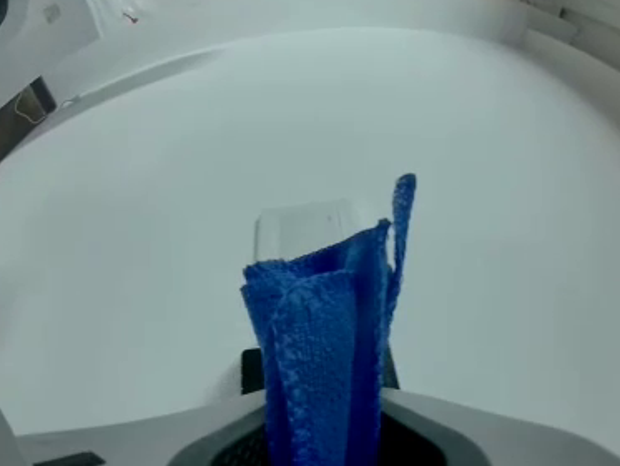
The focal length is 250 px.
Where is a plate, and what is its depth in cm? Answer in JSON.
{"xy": [305, 230], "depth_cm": 19.3}
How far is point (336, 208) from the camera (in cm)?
20.6
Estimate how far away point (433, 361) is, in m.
0.144
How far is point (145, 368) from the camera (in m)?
0.136
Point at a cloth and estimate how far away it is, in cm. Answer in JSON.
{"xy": [326, 376], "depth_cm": 6.6}
